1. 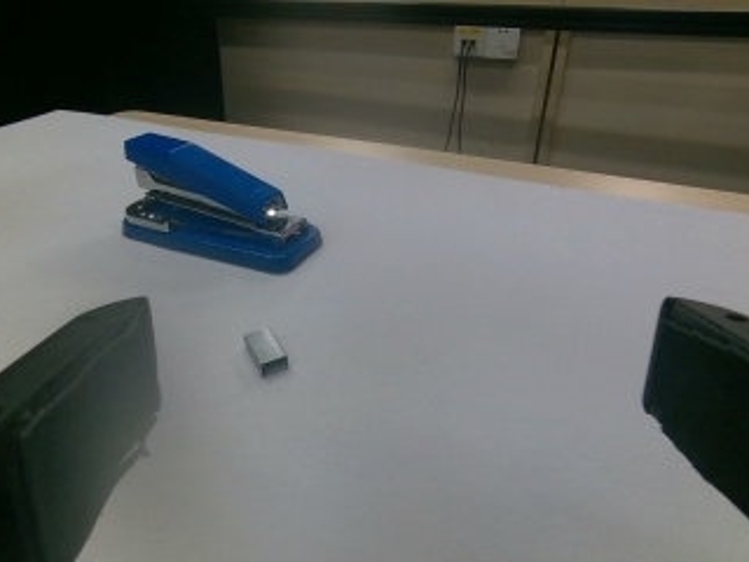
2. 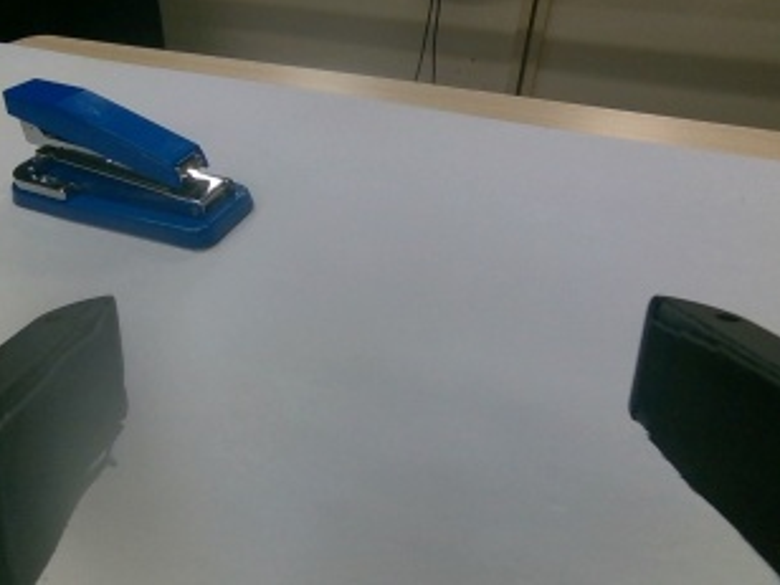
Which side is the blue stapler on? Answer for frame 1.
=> left
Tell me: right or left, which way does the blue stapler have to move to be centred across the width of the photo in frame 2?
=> right
